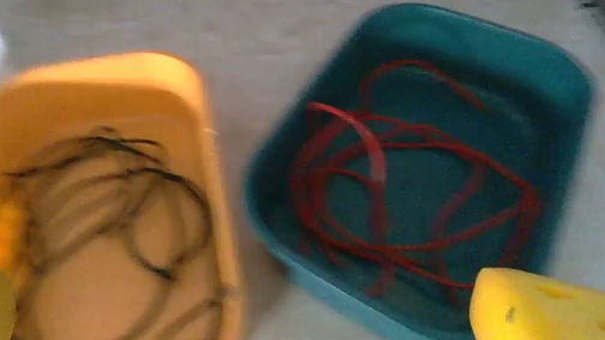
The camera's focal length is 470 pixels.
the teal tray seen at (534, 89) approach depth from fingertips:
244 mm.
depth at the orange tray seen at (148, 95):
376 mm.
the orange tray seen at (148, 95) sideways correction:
Left by 72 mm.
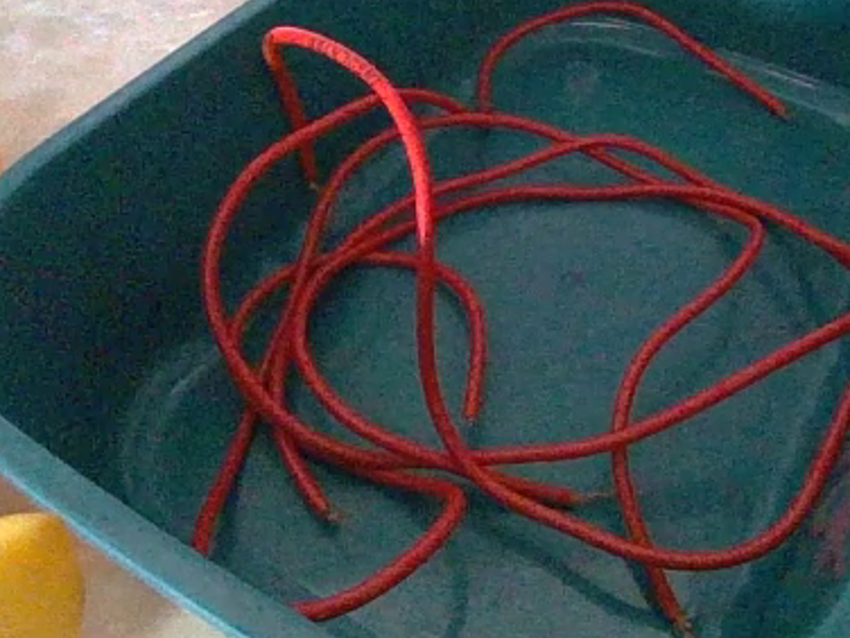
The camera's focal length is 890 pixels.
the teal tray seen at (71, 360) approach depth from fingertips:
77 mm.
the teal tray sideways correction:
Left by 88 mm.
